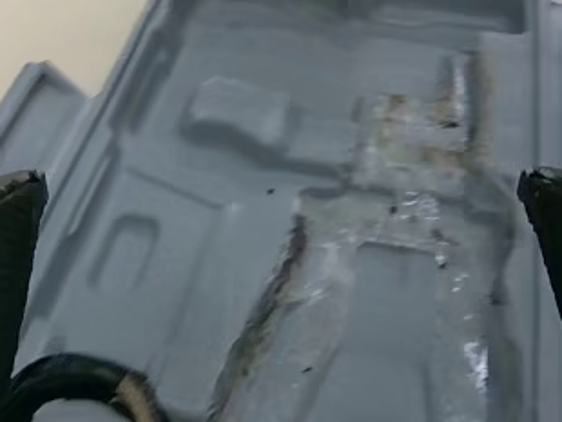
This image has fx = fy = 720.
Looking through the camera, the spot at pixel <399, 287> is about 17.1 centimeters away.
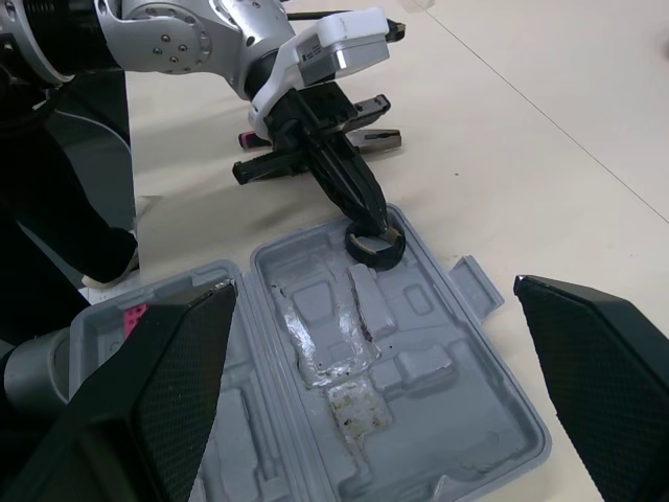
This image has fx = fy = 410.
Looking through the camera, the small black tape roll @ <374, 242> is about 29.8 centimeters away.
